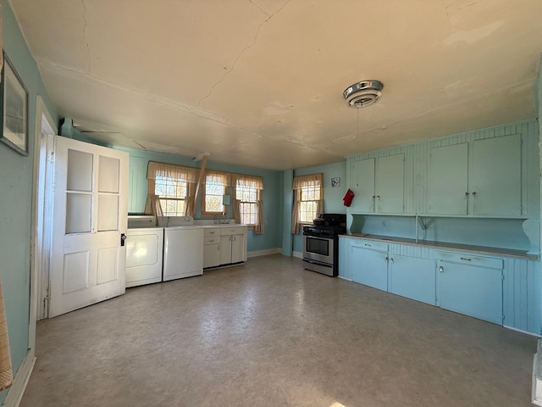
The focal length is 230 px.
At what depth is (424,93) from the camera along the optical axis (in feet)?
7.30

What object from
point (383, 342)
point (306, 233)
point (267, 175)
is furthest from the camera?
point (267, 175)

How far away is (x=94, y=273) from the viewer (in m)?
3.09

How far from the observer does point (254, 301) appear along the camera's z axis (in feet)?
10.9

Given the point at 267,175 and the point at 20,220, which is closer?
the point at 20,220

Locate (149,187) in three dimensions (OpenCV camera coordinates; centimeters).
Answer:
(-244, -31, 461)

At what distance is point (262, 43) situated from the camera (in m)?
1.61

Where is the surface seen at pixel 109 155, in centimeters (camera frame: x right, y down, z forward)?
(-231, -68, 329)

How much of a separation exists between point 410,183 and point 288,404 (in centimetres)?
354

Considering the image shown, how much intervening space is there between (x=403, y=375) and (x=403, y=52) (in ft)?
8.24

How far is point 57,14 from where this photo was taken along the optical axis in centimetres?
142

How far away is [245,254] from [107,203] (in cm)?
309

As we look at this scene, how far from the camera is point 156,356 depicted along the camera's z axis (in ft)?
6.78

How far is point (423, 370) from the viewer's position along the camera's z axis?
194 cm

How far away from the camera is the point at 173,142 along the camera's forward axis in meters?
4.01

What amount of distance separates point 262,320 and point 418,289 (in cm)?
242

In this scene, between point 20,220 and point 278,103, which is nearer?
point 20,220

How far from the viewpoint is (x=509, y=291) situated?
8.86 feet

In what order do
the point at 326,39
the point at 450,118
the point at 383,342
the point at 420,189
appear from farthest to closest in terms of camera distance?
the point at 420,189
the point at 450,118
the point at 383,342
the point at 326,39

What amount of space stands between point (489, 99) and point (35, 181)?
429cm

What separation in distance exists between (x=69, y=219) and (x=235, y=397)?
2.89 metres

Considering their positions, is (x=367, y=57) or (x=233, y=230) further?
(x=233, y=230)

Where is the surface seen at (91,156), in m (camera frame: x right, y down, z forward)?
(-2.43, -0.63, 3.11)
